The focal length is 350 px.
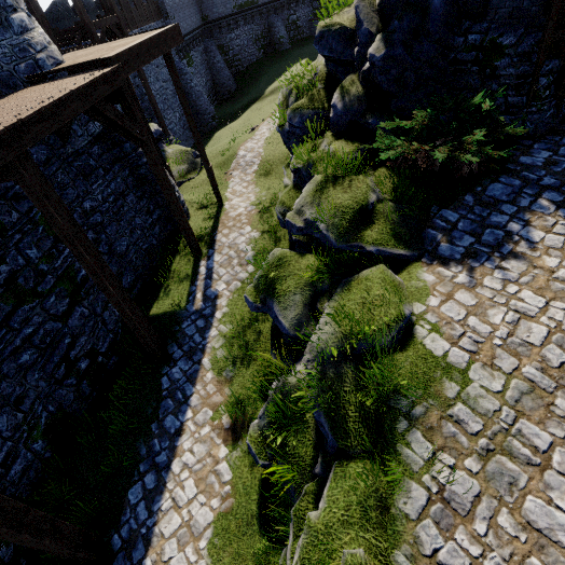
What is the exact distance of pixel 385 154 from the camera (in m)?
6.75

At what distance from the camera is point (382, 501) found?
418cm

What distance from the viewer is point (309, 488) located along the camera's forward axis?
4.83m

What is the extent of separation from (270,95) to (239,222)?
2057cm

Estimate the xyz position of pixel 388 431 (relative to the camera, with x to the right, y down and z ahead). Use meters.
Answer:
(1.38, 1.94, 4.52)

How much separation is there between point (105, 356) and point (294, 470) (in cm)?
629

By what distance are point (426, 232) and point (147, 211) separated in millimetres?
9162

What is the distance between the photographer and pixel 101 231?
9.95m

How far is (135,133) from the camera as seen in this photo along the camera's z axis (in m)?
8.40

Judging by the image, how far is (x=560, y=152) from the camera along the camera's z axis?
6894mm

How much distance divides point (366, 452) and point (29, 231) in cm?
838

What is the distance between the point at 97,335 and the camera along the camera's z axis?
29.1 ft

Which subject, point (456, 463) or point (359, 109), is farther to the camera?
point (359, 109)

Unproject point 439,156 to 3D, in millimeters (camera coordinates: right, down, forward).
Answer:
(2768, -2221, 6067)

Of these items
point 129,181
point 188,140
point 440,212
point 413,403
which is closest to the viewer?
point 413,403

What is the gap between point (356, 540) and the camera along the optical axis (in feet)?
13.2

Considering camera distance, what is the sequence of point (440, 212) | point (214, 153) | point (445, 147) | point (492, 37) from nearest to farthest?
point (445, 147) → point (440, 212) → point (492, 37) → point (214, 153)

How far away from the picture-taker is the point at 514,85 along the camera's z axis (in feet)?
23.6

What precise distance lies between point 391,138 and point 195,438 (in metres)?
7.40

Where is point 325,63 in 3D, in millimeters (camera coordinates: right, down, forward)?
(1361, -7008, 10902)

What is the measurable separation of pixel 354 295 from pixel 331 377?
1.51m

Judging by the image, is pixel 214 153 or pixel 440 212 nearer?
pixel 440 212

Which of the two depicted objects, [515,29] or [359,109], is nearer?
[515,29]
